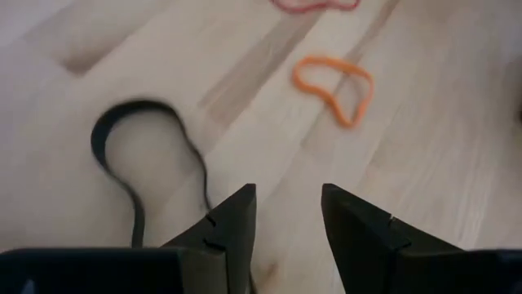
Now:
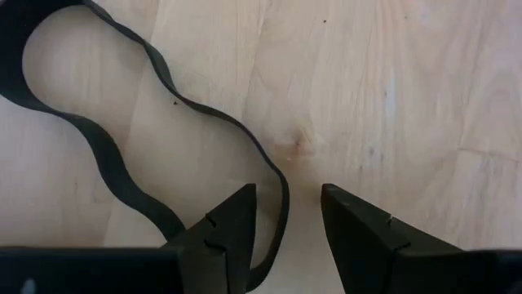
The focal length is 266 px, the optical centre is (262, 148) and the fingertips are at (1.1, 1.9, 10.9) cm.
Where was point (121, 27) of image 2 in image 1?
[188, 141]
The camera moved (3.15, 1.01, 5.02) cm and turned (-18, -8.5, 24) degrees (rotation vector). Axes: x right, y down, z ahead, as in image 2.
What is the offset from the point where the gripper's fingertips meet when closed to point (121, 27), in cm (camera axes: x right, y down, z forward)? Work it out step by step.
Match in image 1: (188, 141)
Lens distortion: small
With the camera's turn undone = (188, 141) rotated by (18, 8.5, -24) degrees = (212, 82)
Shift in x = 212 − 121 = 91 px
Pixels from centre = 212 − 262 = -50 px
Depth = (focal length × move right − pixels from centre × move ahead) ÷ shift = (266 × 3.15 − (-50) × 5.02) ÷ 91 = (837.9 − (-251)) ÷ 91 = 1088.9 ÷ 91 = 12.0 cm
Right of the camera = (x − centre x) × depth ÷ focal length = (121 − 262) × 12.0 ÷ 266 = -6.4 cm
Down from the camera = (y − centre y) × depth ÷ focal length = (27 − 148) × 12.0 ÷ 266 = -5.5 cm
From the fingertips = (right, down, depth) − fingertips = (-6.4, -5.5, 12.0) − (1.1, 1.9, 10.9) = (-7.5, -7.4, 1.1) cm
Between the fingers? no
